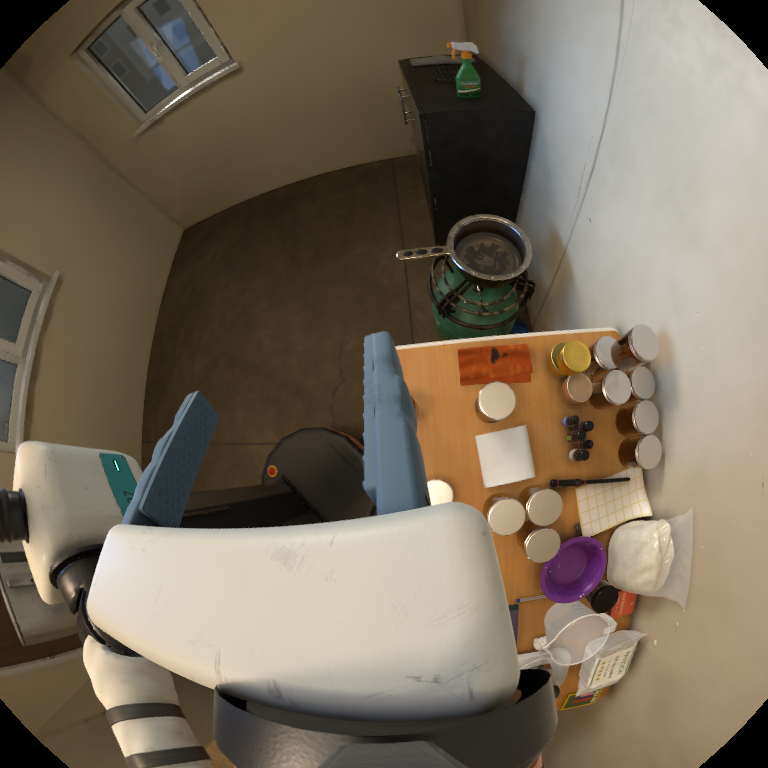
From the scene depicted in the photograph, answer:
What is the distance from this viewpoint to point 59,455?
206 mm

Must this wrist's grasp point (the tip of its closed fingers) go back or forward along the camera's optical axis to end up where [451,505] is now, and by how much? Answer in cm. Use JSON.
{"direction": "back", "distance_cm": 8.3}

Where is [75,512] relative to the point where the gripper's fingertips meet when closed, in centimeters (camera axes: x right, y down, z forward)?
(-33.8, 15.6, 4.6)

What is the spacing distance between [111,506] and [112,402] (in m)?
1.895

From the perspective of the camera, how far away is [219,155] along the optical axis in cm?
145.0

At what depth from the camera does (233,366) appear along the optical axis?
61.66 inches

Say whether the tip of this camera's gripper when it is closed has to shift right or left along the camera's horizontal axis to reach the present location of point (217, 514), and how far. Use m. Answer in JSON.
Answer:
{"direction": "left", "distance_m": 0.418}

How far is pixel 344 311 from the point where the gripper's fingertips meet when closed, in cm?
141.1

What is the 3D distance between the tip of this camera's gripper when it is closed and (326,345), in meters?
1.370

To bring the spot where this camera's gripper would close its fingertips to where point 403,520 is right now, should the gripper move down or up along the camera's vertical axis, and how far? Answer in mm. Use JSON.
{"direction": "down", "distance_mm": 38}

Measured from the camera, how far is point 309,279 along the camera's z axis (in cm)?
158.4

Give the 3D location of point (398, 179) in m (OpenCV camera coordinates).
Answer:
(0.095, -1.342, 1.646)

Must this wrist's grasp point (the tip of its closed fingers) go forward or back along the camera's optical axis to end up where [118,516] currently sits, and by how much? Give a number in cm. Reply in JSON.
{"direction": "forward", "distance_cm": 10.2}

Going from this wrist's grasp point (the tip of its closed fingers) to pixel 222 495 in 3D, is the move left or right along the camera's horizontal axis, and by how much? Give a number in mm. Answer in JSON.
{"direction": "left", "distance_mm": 446}

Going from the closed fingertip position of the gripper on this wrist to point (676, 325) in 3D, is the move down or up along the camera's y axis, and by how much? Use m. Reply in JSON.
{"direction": "up", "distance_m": 0.095}

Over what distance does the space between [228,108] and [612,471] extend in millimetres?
2472

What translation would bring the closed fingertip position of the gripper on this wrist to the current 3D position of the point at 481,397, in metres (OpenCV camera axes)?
(0.180, 0.037, 0.377)

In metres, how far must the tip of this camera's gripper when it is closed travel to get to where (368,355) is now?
0.020

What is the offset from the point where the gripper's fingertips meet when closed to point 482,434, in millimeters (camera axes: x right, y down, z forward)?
(207, 116, 447)

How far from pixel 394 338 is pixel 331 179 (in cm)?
137.2
